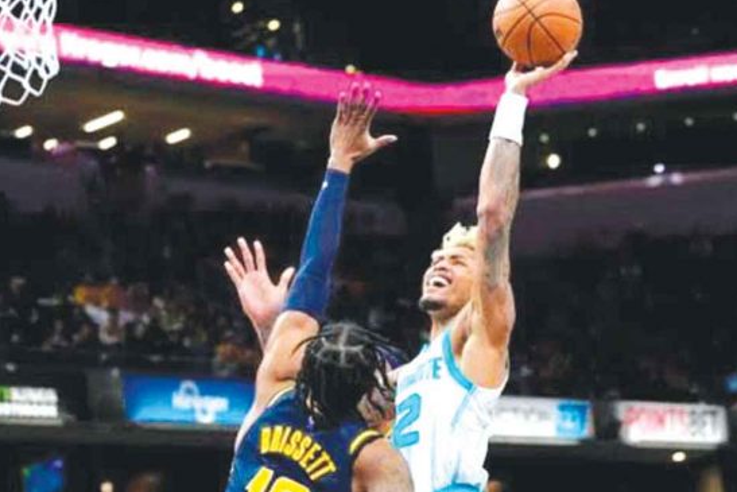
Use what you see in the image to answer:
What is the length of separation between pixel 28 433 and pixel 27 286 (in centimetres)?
236

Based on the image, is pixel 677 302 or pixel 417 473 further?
pixel 677 302

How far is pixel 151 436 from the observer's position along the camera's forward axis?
19518 millimetres

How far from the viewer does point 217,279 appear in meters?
23.3

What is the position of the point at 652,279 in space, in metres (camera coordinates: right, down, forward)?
(4.06, 0.48, 27.34)

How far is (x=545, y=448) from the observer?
75.1 feet

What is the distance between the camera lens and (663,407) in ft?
77.3

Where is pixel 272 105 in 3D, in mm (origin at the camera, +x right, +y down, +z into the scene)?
(-1273, -1865, 25499)

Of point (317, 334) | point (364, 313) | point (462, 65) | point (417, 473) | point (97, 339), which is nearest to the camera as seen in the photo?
point (317, 334)

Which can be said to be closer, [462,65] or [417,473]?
[417,473]

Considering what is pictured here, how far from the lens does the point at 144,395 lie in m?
19.1

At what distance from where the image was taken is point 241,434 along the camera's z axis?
5138 mm

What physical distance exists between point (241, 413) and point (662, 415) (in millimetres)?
6183

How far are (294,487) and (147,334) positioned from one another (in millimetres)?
15650

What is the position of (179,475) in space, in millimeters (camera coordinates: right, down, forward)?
(-2243, 2723, 22729)

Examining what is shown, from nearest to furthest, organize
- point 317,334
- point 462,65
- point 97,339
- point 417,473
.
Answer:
point 317,334
point 417,473
point 97,339
point 462,65

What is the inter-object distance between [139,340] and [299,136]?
7843mm

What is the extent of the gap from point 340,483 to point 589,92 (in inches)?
868

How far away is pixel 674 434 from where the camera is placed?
23.7 meters

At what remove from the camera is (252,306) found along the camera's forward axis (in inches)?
242

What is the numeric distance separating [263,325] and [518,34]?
1394 millimetres

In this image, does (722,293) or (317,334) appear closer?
(317,334)

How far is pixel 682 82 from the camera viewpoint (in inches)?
1032
